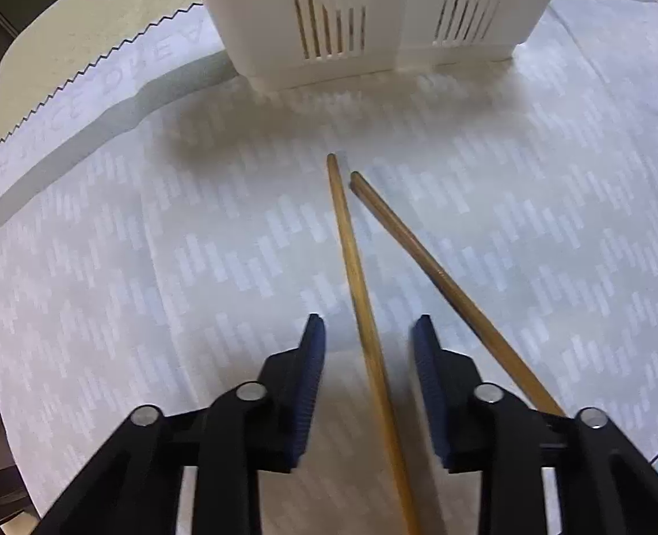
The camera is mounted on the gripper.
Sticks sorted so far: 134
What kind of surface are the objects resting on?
A pale patterned cloth
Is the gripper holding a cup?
No, it isn't
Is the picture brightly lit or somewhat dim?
Somewhat dim, with soft shadows
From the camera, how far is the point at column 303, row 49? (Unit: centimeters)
11.8
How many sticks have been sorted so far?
So far, 134 sticks have been sorted.
